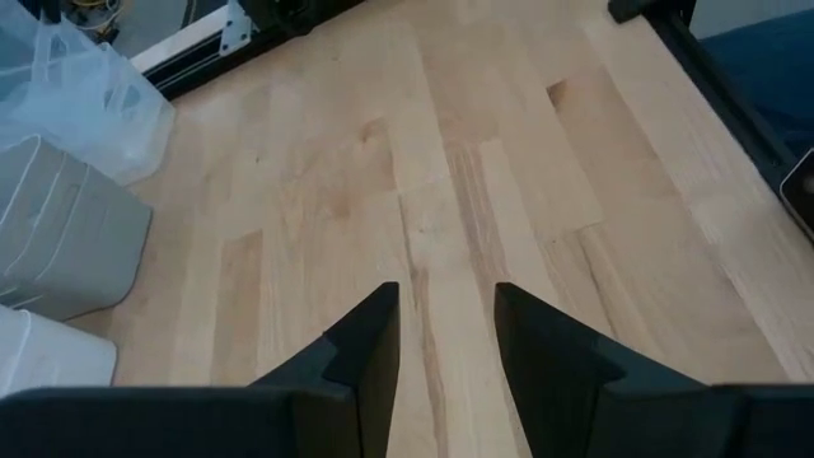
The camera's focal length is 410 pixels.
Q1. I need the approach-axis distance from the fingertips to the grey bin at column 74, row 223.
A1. ~27.0cm

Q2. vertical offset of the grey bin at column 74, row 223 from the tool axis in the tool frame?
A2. 6.8cm down

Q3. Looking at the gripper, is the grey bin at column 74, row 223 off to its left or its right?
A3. left

